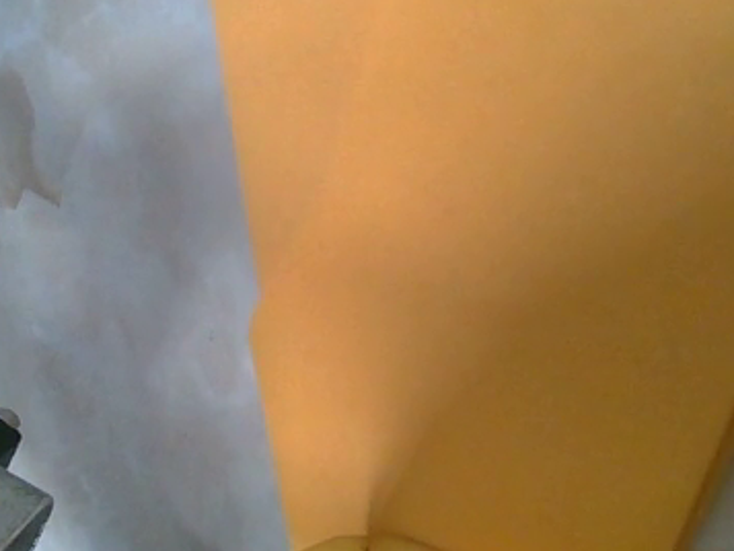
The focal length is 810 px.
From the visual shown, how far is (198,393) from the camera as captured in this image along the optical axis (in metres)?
0.12

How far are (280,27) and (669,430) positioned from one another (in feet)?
0.18

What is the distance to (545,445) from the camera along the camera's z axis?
0.07m

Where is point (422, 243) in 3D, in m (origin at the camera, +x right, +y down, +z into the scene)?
(0.005, -0.003, 0.077)

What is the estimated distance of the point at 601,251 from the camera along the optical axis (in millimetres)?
62

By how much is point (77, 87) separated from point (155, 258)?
0.104ft

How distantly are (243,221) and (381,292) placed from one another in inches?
1.00

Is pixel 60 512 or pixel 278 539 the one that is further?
pixel 60 512

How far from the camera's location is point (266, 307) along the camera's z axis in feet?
0.33

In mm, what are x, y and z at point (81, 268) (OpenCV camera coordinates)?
(-52, -1, 147)

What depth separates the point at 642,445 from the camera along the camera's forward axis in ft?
0.21

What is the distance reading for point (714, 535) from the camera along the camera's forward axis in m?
0.06

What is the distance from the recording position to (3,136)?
0.16 meters

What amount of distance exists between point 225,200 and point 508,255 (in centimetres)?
4.6

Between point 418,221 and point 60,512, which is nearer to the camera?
point 418,221

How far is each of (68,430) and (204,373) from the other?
74mm

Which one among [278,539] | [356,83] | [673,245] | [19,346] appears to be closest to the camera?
[673,245]

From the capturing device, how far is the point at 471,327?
74mm

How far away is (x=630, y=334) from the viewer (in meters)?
0.06

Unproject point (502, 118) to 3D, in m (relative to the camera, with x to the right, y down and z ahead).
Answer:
(0.011, -0.013, 0.066)

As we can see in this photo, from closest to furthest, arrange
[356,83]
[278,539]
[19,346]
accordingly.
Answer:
[356,83] → [278,539] → [19,346]

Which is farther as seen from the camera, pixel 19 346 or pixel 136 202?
pixel 19 346

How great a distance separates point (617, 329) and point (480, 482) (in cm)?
2.3
